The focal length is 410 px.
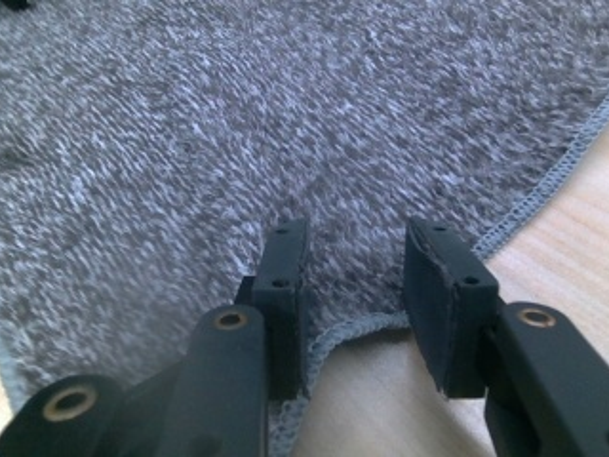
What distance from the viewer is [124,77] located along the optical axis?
6.97 inches

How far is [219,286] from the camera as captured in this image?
10.3cm

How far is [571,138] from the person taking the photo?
12.6 centimetres

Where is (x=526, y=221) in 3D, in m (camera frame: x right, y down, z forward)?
(0.059, -0.002, 0.107)

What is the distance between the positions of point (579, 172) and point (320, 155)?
0.08 m

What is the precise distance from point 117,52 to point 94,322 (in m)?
0.14

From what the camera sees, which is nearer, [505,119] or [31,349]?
[31,349]

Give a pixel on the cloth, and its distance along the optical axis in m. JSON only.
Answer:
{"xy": [204, 143], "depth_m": 0.144}

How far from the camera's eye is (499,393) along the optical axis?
0.213 ft

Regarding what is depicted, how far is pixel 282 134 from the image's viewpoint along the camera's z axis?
14.1 centimetres

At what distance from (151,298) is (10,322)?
0.04 metres

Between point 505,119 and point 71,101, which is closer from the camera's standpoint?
point 505,119

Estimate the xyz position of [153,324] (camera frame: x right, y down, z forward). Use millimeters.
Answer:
(-37, 23, 101)

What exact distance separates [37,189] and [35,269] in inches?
1.52

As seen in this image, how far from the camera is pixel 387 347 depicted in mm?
101

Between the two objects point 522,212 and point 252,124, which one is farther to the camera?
point 252,124

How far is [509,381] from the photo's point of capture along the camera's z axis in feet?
0.20

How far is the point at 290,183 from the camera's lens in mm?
125
